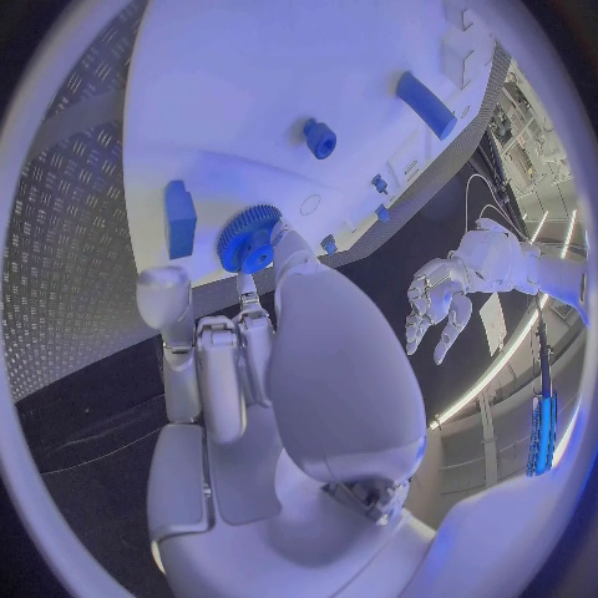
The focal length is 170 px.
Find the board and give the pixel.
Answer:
[237,76]

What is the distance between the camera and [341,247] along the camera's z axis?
342 mm

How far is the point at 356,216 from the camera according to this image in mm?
247

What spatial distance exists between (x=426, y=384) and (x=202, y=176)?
129.5cm

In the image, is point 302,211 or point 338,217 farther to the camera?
point 338,217

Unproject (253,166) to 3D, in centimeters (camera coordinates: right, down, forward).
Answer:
(-2.3, -6.3, 8.6)

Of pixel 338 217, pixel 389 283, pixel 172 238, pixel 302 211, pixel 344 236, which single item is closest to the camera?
pixel 172 238

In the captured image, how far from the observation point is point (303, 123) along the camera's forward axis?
0.241 feet

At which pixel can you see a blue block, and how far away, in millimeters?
(181, 218), 59 millimeters

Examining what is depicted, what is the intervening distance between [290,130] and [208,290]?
0.154 m

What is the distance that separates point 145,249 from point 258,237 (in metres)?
0.079

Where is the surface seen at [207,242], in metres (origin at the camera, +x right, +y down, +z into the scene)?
(-0.064, -0.034, 0.114)

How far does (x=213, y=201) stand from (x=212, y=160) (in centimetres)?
2.4

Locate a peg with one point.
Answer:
[320,138]

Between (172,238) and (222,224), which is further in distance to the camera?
(222,224)

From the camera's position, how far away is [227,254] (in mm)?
119

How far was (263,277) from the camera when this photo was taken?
0.782ft

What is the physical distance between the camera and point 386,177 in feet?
0.618

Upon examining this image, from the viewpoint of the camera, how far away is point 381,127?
3.69 inches

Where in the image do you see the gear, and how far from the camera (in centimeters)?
(248, 238), 11.9 centimeters

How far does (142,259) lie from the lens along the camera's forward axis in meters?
0.082
